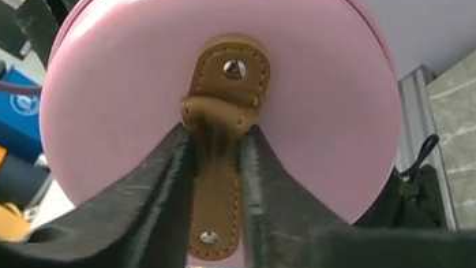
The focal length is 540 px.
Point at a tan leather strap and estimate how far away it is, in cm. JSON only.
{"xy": [221, 104], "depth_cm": 14.0}
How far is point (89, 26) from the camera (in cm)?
14.1
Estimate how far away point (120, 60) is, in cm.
14.1
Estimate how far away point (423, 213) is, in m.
0.639
